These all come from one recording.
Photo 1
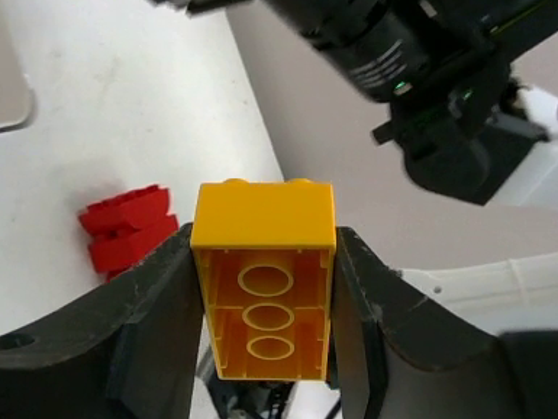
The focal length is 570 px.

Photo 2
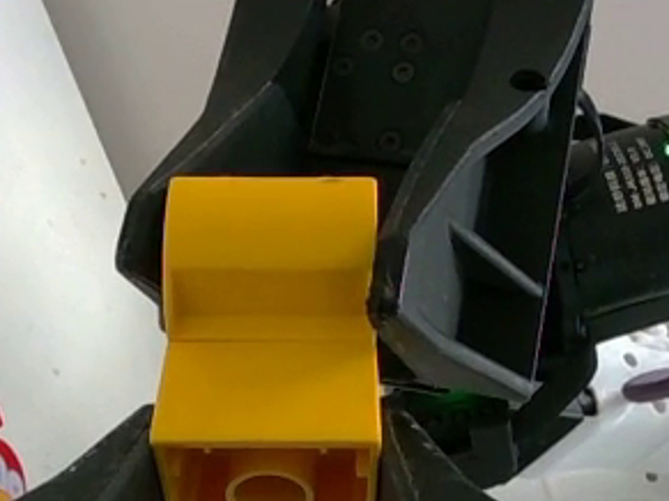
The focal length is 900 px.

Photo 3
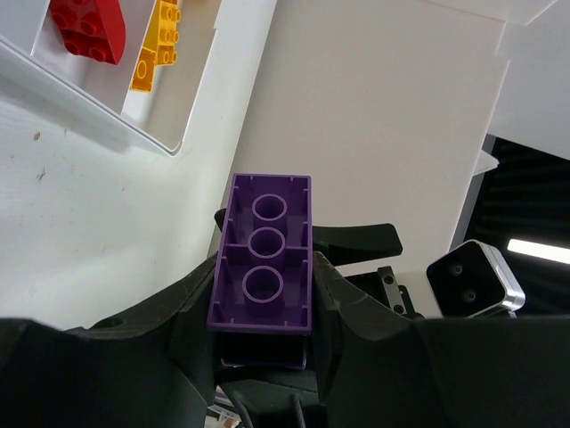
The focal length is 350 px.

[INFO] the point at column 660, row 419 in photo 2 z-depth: 37.3 cm
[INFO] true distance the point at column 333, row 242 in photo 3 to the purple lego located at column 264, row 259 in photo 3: 9.3 cm
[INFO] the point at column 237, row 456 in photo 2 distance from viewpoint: 13.6 cm
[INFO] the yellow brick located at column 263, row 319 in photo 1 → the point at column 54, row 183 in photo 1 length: 23.2 cm
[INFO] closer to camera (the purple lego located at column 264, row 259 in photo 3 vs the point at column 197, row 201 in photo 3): The purple lego located at column 264, row 259 in photo 3
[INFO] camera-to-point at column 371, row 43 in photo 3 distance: 78.9 cm
